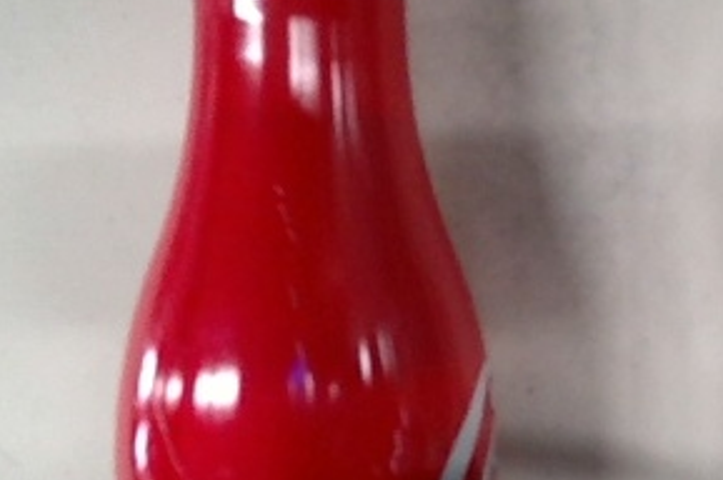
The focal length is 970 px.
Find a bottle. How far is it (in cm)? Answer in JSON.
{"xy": [306, 406], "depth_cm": 12.3}
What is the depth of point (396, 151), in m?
0.136
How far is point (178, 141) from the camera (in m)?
0.181
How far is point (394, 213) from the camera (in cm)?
13.3
